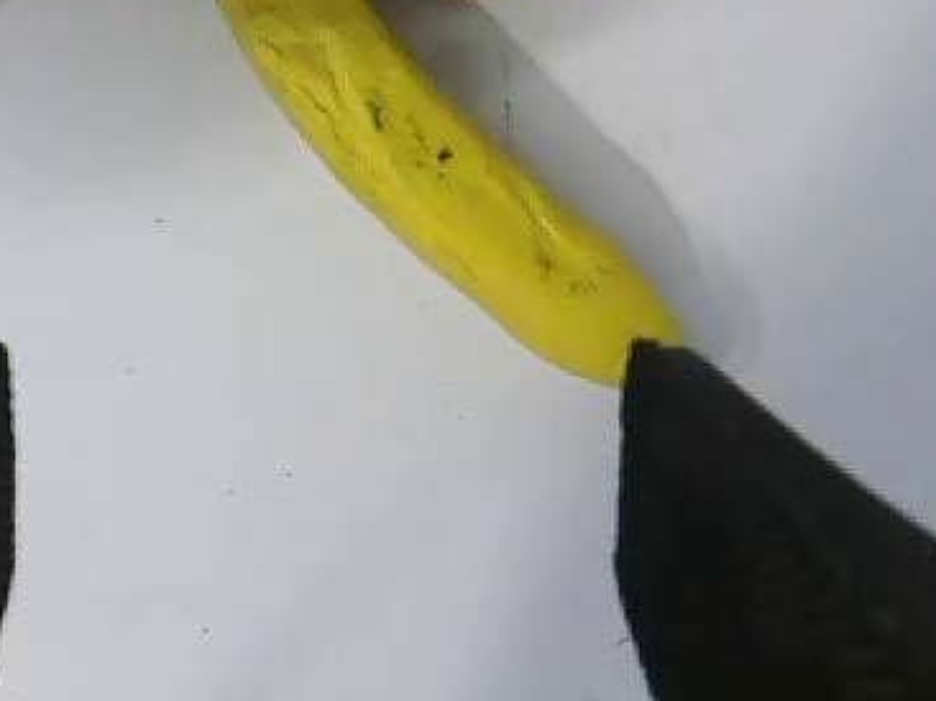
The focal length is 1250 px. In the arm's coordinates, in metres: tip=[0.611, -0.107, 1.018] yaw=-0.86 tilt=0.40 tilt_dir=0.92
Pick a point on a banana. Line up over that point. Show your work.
Banana: pixel (430, 175)
Where the gripper would land: (361, 232)
Gap right in the picture ~ 0.017 m
Gap up in the picture ~ 0.017 m
Picture right, in the arm's axes = (cos(yaw), sin(yaw)) = (cos(-0.86), sin(-0.86)) = (0.652, -0.758)
Picture up, in the arm's axes = (-sin(yaw), cos(yaw)) = (0.758, 0.652)
Move = gap right * picture right + gap up * picture up = 0.017 * (0.652, -0.758) + 0.017 * (0.758, 0.652) = (0.024, -0.002) m
Target = tip + move = (0.611, -0.107) + (0.024, -0.002) = (0.635, -0.109) m
Length of the move = sqrt(0.024**2 + (-0.002)**2) = 0.024 m
Lined up before moving (within 0.02 m)? 0.024 >= 0.02, so no
